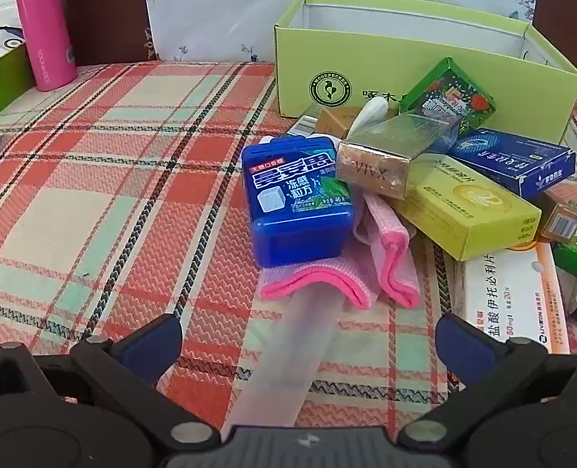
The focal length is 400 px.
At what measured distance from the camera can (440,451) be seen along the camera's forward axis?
55mm

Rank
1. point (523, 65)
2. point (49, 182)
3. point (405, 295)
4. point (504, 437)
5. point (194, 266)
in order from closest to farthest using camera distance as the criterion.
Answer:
1. point (504, 437)
2. point (405, 295)
3. point (194, 266)
4. point (523, 65)
5. point (49, 182)

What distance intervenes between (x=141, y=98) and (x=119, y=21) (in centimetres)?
16.3

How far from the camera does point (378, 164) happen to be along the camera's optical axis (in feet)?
0.616

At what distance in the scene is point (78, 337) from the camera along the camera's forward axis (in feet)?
0.666

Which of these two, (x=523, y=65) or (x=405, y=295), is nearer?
(x=405, y=295)

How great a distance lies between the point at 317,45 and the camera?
0.294m

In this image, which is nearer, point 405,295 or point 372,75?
point 405,295

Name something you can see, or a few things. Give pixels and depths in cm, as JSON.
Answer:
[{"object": "pink cloth", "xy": [366, 269], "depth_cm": 21.9}, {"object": "open green box", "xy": [421, 70], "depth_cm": 29.1}, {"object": "gold carton", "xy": [387, 159], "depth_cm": 18.4}, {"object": "tablecloth", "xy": [46, 206], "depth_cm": 27.6}, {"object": "blue mint box", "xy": [294, 201], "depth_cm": 20.1}, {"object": "frosted plastic tube", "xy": [297, 355], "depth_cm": 20.0}]

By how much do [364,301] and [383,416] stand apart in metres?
0.061

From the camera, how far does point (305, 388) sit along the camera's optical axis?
0.612 ft

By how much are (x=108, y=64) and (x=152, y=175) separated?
30.2cm

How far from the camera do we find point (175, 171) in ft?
0.995

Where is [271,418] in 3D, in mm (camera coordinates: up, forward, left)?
(-88, 175, 9)

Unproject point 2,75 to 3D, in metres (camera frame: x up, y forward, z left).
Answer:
(0.202, 0.390, 0.379)

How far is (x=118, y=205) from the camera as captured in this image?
0.278m

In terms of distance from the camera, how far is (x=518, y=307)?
192 millimetres

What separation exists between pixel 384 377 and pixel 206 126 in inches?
10.25
